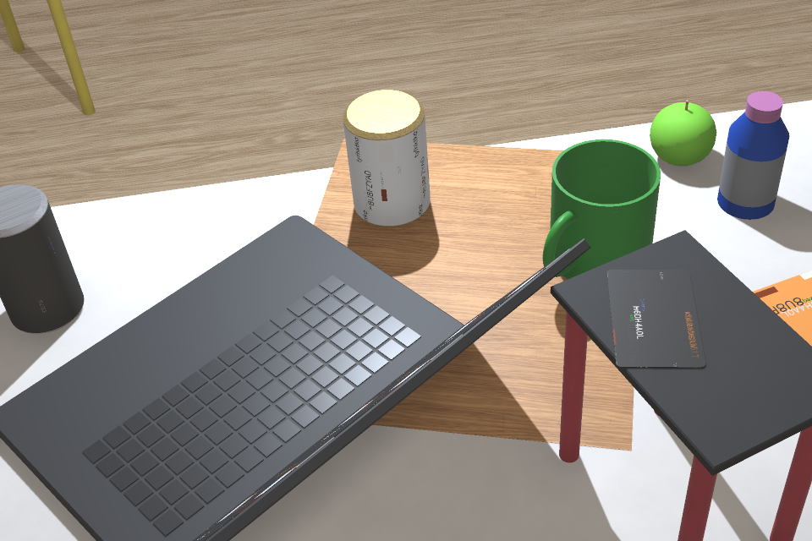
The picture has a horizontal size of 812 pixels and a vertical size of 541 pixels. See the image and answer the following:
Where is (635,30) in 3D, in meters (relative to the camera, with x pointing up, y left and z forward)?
(0.588, -0.561, 2.710)

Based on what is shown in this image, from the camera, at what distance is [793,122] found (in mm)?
1124

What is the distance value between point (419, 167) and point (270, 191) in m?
0.171

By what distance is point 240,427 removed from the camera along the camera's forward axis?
2.855ft

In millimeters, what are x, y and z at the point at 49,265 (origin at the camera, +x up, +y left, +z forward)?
(5, 300, 932)

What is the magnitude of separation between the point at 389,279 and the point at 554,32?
1.882 metres

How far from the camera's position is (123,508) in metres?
0.822

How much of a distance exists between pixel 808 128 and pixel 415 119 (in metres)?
0.418

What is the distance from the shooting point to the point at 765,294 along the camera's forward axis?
3.008 ft

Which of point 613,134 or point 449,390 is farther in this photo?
point 613,134

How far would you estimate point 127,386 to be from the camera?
90.9 cm

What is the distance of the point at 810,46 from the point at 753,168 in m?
1.801

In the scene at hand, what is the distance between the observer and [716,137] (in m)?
1.115

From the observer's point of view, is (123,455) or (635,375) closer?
(635,375)

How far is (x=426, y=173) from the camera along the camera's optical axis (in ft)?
3.387

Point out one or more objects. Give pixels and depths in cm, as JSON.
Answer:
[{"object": "can", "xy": [387, 157], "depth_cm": 98.6}]

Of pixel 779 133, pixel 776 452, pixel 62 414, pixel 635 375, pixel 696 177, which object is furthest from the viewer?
pixel 696 177

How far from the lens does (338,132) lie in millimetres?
2486
